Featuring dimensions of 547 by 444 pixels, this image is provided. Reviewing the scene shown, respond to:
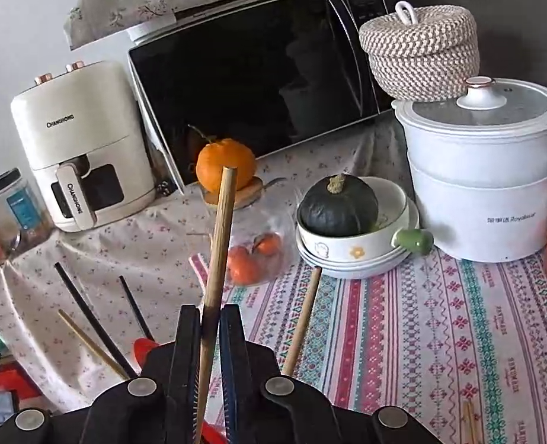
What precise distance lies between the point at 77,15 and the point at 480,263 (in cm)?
60.8

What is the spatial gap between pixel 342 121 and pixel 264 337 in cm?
38.9

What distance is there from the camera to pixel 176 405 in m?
0.07

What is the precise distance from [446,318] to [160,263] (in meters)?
0.50

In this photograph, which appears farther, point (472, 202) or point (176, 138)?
point (176, 138)

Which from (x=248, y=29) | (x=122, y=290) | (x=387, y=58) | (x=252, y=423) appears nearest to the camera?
(x=252, y=423)

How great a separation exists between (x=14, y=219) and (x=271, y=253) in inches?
19.37

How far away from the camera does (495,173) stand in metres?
0.33

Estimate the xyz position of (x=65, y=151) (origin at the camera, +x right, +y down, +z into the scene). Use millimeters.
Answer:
(-345, -121, 535)

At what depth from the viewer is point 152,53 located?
0.47m

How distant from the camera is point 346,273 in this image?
1.442 feet

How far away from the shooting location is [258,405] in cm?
7.5

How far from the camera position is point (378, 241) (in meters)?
0.41

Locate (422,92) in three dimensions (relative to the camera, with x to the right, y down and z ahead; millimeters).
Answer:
(192, -158, 411)

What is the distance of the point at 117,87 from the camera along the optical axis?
569 mm

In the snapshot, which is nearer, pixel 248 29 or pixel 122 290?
pixel 248 29

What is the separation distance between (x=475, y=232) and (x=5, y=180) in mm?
770

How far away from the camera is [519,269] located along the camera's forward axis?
371mm

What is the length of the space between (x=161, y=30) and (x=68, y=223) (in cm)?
38.3

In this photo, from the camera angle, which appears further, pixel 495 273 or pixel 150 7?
pixel 150 7

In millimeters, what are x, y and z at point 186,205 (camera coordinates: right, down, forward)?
(-151, -29, 627)

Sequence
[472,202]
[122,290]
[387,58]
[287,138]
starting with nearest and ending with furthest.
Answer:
[472,202] < [387,58] < [287,138] < [122,290]

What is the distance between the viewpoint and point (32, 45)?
0.64 metres
